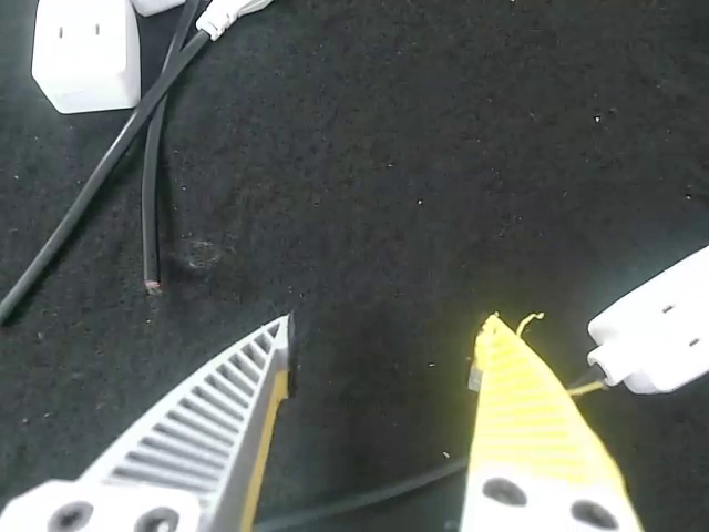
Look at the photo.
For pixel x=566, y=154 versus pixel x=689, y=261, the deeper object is pixel x=566, y=154.
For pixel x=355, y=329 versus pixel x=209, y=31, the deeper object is pixel x=209, y=31.
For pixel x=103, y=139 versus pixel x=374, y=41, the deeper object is pixel x=374, y=41.
